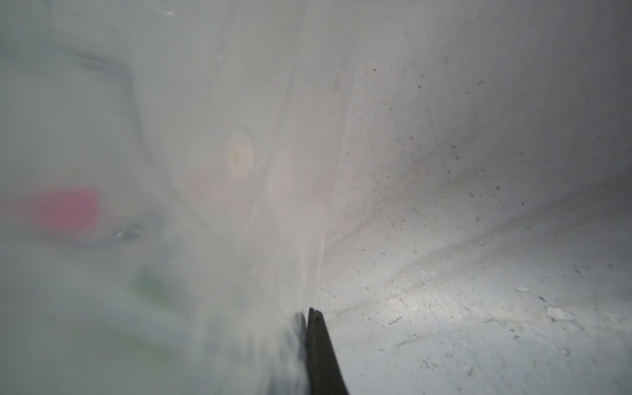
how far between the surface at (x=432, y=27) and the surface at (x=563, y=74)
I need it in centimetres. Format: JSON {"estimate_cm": 7}
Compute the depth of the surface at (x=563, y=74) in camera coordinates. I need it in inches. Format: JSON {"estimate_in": 4}
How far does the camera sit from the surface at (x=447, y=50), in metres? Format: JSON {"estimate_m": 0.13}
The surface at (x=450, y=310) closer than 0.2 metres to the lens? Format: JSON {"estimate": true}
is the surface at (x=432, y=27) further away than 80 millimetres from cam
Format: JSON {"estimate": true}
